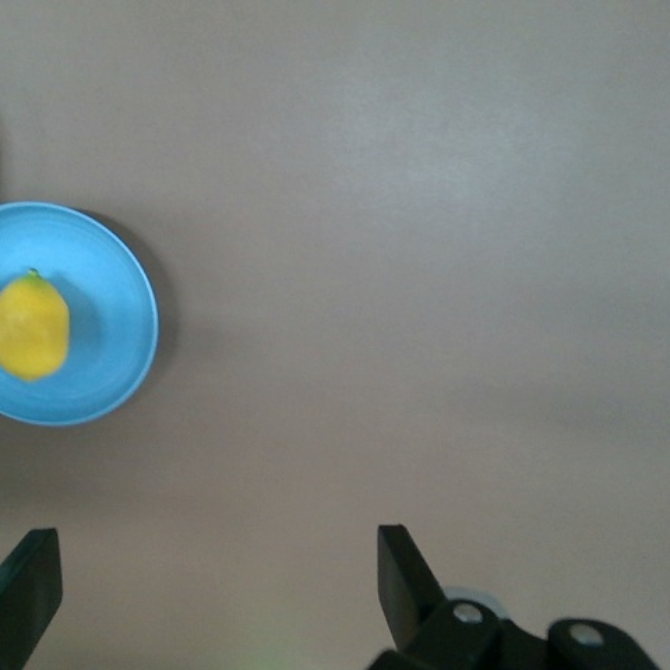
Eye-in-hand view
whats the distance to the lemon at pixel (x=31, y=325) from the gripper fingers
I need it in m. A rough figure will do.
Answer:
0.32 metres
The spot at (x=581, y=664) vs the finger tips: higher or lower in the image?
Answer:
lower
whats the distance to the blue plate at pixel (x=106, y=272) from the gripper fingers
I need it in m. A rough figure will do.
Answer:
0.34 metres
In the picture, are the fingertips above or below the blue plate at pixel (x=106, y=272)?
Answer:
below
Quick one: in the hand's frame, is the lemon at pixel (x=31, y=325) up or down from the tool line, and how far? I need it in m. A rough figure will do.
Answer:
0.04 metres up
